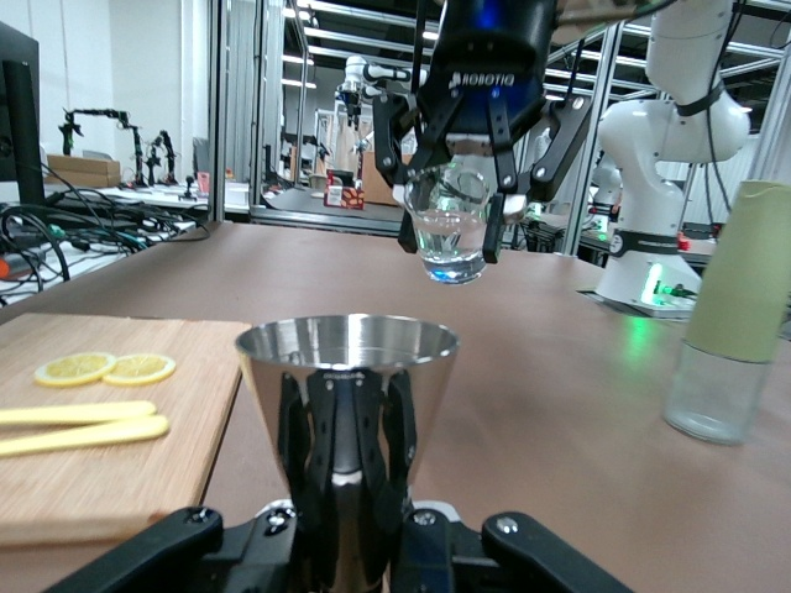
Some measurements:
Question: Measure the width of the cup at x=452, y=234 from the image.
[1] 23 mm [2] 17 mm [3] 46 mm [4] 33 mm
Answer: 3

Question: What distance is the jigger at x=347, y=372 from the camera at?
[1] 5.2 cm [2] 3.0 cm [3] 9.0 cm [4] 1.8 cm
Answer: 3

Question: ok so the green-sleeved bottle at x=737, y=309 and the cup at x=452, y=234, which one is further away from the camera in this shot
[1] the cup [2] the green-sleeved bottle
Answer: 2

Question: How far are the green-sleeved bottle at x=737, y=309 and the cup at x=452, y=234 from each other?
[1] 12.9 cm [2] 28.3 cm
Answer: 2

